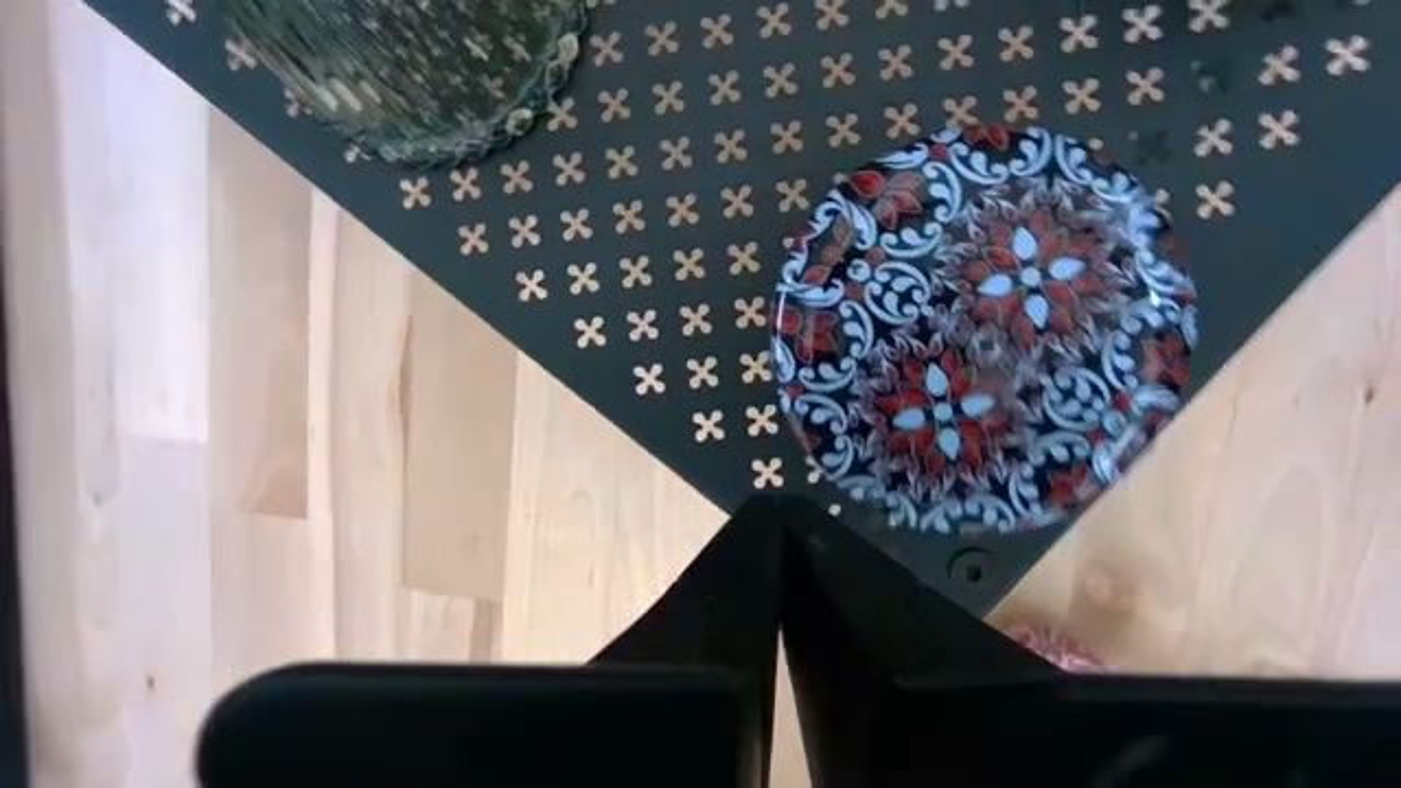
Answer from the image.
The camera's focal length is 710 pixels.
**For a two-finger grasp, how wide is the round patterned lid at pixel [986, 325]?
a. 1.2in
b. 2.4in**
b

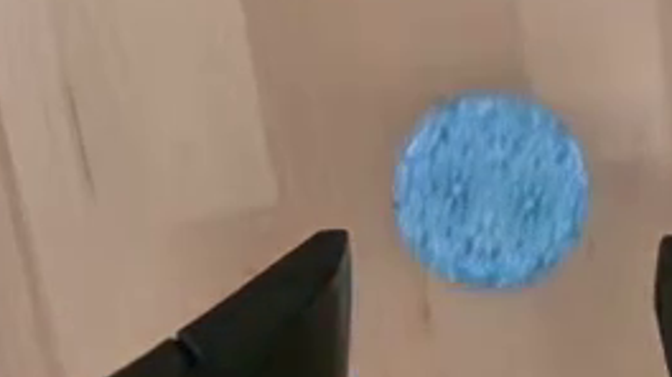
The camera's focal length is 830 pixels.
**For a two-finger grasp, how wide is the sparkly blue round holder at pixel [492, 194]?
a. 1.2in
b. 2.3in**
b

